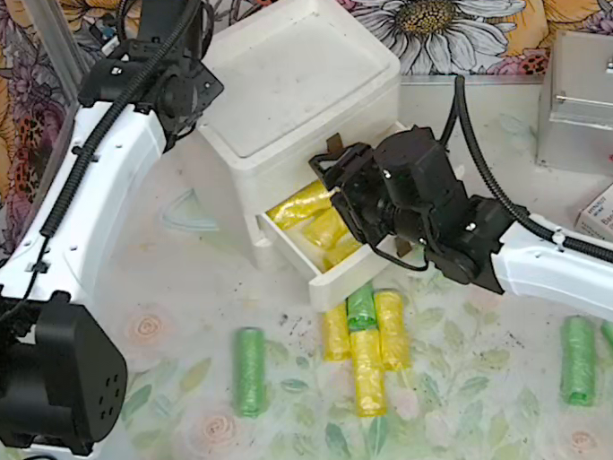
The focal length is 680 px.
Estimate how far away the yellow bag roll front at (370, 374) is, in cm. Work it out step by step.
True span ~ 10.9 cm
Endpoints: (366, 329), (373, 418)
Apparent span = sqrt((373 - 366)**2 + (418 - 329)**2) = 89 px
Depth = focal length * true span / apparent span = 680 * 10.9 / 89 = 83.3 cm
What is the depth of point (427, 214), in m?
0.65
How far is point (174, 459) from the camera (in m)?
0.83
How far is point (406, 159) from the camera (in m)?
0.65
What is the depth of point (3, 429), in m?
0.49
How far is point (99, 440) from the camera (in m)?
0.50
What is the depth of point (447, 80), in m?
1.28
